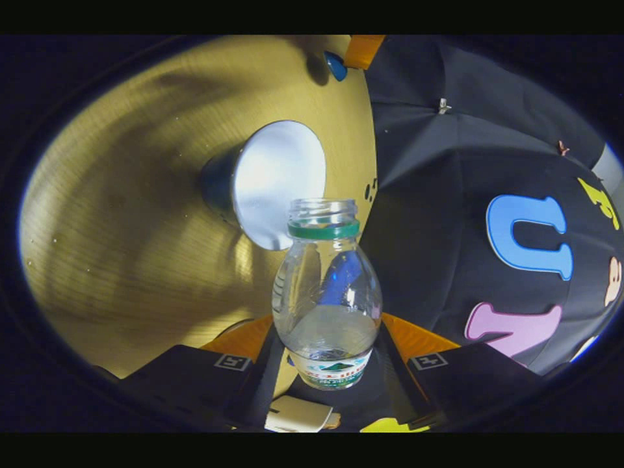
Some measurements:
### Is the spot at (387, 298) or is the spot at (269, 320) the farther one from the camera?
the spot at (387, 298)

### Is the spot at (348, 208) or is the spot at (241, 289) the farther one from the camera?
the spot at (241, 289)

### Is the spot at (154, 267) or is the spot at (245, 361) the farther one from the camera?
the spot at (154, 267)

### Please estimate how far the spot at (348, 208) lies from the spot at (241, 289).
roughly 146 millimetres

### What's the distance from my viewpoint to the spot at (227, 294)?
roughly 169 millimetres

